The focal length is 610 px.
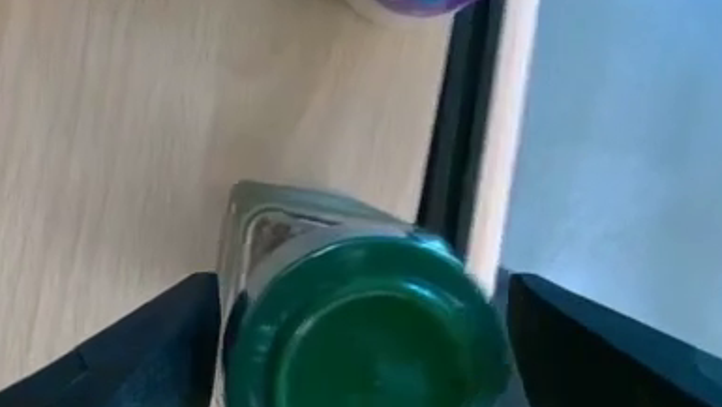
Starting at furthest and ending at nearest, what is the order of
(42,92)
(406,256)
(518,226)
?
(518,226) > (42,92) > (406,256)

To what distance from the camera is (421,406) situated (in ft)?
0.299

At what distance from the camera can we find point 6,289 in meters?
0.174

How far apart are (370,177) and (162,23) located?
80 millimetres

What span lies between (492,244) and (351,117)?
8.6 cm

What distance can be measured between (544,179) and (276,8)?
0.148 m

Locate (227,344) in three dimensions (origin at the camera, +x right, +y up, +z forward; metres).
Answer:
(-0.020, -0.021, 0.088)

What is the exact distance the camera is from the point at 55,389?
62 mm

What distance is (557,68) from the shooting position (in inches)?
10.67

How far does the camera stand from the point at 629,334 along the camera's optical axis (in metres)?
0.082

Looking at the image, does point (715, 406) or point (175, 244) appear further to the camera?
point (175, 244)

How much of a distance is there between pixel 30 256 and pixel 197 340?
11.5 centimetres

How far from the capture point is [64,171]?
175 millimetres

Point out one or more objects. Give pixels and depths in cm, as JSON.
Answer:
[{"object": "green-lidded jar", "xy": [359, 374], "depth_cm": 8.8}]

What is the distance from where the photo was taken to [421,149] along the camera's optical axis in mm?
201

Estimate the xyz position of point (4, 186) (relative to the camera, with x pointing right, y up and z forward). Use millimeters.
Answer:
(-106, 5, 171)

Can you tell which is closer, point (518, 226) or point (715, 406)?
point (715, 406)

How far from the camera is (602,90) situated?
0.911ft
